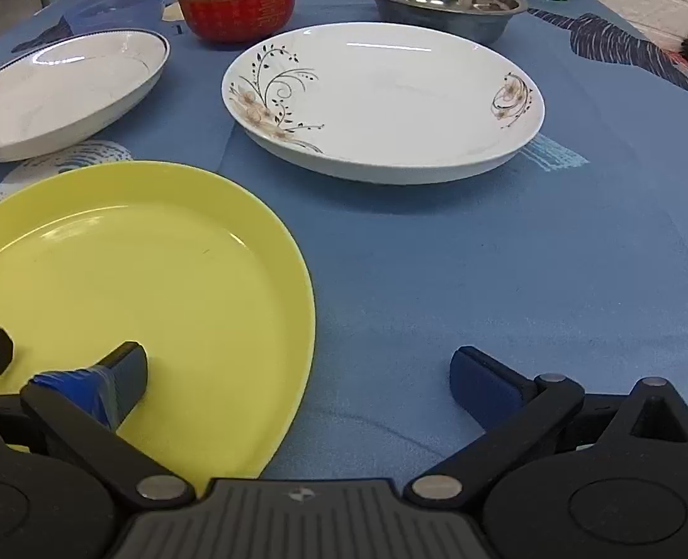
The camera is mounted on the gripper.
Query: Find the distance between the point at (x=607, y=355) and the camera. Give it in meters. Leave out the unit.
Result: 0.161
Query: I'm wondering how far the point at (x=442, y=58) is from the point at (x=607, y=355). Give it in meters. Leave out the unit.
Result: 0.220
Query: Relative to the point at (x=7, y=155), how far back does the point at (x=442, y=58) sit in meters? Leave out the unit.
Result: 0.078
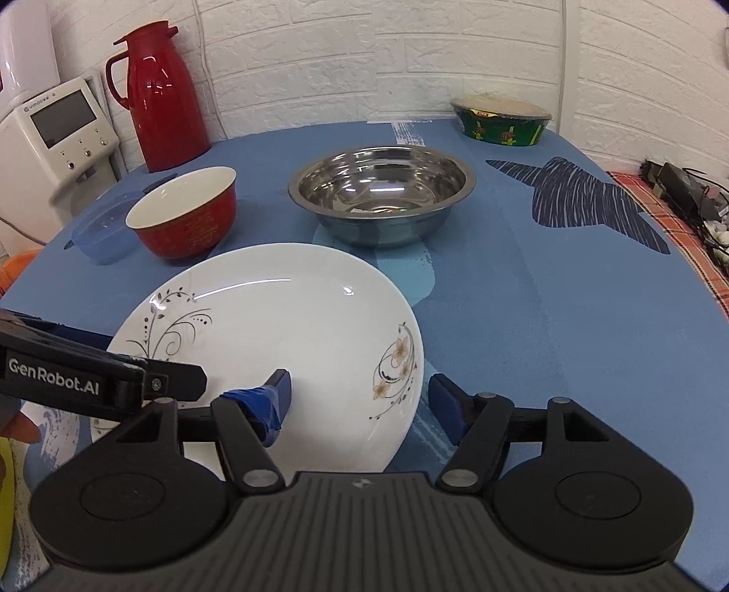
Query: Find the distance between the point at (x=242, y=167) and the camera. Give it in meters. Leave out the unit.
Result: 0.440
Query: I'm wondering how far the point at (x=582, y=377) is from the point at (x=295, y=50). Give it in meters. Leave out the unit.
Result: 0.630
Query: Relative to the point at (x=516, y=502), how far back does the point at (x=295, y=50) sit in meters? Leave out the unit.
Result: 0.433
